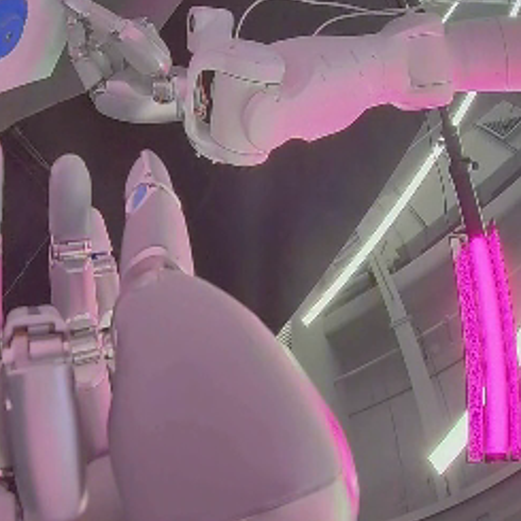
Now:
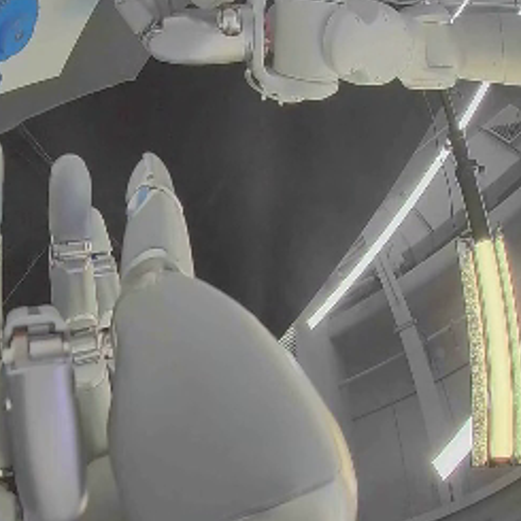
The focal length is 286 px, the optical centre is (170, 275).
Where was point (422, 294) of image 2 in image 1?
[416, 290]
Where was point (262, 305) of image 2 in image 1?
[259, 302]
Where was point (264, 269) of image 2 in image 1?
[259, 266]
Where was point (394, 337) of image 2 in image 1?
[389, 333]
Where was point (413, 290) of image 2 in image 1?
[408, 286]
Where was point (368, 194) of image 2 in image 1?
[362, 191]
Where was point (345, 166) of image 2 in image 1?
[339, 164]
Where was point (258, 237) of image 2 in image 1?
[252, 235]
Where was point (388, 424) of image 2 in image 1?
[383, 419]
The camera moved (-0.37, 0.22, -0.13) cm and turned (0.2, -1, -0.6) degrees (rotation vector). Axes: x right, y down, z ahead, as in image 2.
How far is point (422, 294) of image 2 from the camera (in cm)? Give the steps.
Same point in image 1: (416, 290)
Lens distortion: too large to triangulate
Depth: about 220.0 cm
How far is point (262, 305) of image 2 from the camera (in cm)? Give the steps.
Same point in image 1: (259, 302)
Lens distortion: small
With the camera's turn undone = (259, 302) rotated by (-0.2, 1, 0.6) degrees = (264, 304)
Disparity in x = 264 - 262 = 2 px, too small to triangulate
Depth: about 139.7 cm
